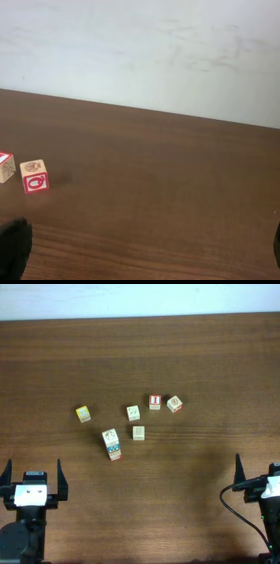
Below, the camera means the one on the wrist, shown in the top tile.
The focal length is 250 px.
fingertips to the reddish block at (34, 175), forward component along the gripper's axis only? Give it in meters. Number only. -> 0.204
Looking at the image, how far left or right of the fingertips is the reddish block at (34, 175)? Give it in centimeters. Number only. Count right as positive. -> -15.3
